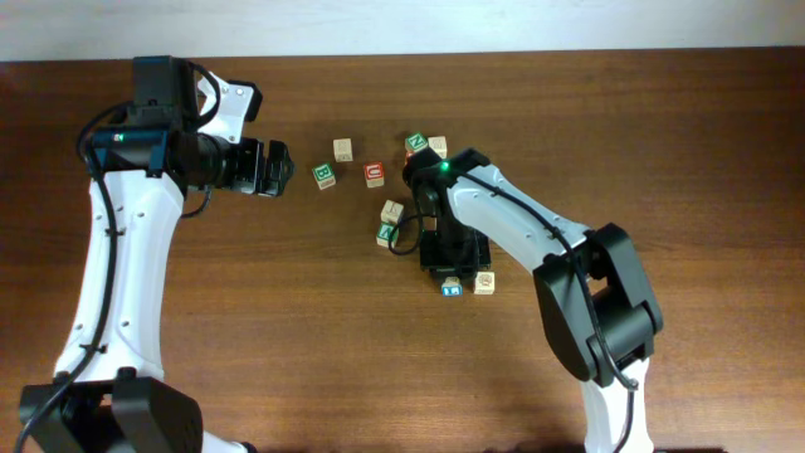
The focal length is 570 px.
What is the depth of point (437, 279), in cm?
83.3
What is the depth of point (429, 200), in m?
0.683
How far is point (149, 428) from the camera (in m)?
0.410
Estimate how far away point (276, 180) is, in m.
0.687
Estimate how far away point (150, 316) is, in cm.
45.4
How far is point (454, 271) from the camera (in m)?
0.817
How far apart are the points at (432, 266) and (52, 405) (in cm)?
51.1
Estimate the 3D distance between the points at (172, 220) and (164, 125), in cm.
8.6
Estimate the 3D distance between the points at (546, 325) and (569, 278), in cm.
7.3
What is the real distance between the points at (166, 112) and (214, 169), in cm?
8.8
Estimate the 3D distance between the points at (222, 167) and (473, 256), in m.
0.370
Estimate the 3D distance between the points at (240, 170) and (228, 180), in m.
0.019
